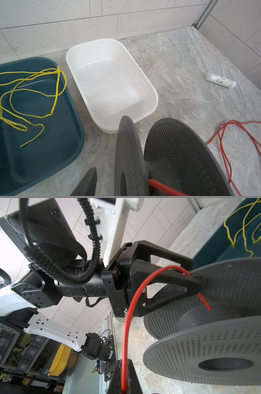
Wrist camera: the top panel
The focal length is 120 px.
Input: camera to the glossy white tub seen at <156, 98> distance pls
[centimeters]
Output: approximately 28.2 centimeters
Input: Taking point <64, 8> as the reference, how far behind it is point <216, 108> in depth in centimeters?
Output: approximately 7.4 centimeters
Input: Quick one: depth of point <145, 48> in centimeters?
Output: approximately 46.8 centimeters
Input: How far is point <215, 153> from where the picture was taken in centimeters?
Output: approximately 32.0 centimeters
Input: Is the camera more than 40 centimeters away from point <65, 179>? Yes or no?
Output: no
